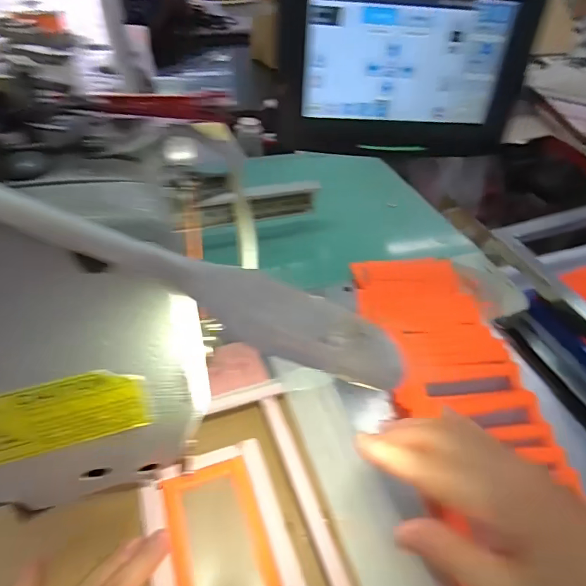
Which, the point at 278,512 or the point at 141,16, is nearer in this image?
the point at 278,512

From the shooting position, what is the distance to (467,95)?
1.151 feet

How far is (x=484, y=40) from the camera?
1.076 feet

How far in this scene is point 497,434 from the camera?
355 mm

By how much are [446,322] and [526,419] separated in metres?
0.12

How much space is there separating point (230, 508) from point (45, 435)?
18.5 cm

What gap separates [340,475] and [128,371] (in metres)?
0.23

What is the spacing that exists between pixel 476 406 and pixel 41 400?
1.132 ft

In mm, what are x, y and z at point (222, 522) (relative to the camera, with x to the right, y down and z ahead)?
(-50, 164, 294)

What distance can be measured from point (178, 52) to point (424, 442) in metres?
1.45

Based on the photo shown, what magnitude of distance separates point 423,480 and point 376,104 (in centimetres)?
28.7

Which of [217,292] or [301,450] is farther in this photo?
[301,450]

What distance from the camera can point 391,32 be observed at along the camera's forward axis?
0.32m

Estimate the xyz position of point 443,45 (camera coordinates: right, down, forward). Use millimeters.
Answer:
(117, -191, 327)

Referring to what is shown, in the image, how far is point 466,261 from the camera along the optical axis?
0.63m

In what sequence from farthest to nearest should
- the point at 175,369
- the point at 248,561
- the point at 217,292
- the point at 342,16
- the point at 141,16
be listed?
the point at 141,16
the point at 342,16
the point at 248,561
the point at 175,369
the point at 217,292

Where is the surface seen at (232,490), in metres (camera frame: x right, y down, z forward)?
(-0.045, 0.149, 0.310)

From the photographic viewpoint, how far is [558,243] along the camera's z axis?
3.675 ft

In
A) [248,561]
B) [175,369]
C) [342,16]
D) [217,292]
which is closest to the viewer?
[217,292]

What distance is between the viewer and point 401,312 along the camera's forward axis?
1.471 ft

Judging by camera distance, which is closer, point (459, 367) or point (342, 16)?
point (342, 16)

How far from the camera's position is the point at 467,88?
1.141 ft

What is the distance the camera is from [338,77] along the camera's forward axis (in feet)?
1.10
